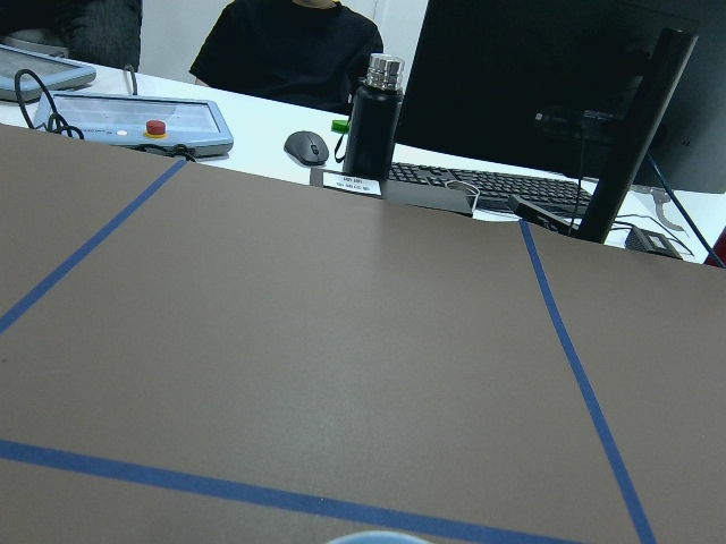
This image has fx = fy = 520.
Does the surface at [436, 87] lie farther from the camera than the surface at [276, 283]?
yes
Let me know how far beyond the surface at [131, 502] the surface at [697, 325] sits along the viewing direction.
around 23.5cm
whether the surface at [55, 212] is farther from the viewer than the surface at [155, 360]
yes
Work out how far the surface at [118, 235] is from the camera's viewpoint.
around 43.8cm
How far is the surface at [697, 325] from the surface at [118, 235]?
around 52.3cm
